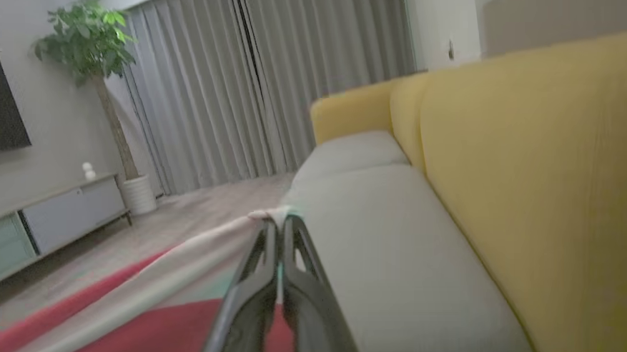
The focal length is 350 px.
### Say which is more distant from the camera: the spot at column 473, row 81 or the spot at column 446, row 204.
The spot at column 446, row 204

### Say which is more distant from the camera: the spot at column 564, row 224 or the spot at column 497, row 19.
The spot at column 497, row 19

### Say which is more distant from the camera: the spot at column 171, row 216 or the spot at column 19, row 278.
The spot at column 171, row 216

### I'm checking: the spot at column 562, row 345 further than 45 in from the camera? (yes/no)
No

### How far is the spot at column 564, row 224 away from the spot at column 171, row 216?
117.6 in

